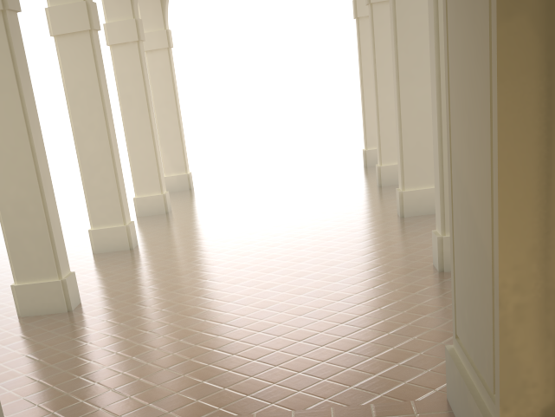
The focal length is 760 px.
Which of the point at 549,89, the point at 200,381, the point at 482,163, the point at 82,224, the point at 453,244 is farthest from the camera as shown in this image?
the point at 82,224

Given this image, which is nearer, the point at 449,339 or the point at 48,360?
the point at 449,339

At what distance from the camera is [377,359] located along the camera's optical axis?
6.65m

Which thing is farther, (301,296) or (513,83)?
(301,296)

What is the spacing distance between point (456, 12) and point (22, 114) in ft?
19.6

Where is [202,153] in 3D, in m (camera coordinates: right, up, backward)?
(-3.23, 2.31, -33.36)

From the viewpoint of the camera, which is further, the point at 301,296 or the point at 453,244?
the point at 301,296

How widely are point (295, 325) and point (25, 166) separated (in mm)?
3932

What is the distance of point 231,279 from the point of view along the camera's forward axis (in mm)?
10220

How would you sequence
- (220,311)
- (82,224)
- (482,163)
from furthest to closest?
(82,224)
(220,311)
(482,163)

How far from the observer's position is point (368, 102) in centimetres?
2046

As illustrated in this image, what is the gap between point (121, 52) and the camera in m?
16.6

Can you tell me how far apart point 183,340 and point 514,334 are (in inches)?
173

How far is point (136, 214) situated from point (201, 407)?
1156cm

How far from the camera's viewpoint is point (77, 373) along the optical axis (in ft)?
23.4

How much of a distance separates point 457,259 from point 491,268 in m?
0.99

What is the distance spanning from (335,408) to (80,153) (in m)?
8.70

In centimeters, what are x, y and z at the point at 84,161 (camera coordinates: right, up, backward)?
(-328, 80, -1313)

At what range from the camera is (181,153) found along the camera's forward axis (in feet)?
68.2

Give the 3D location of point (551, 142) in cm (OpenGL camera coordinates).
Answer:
(131, 30, -394)

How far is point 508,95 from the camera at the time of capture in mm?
3912

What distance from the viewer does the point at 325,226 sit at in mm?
13151

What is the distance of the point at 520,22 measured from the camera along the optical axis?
3.86 m
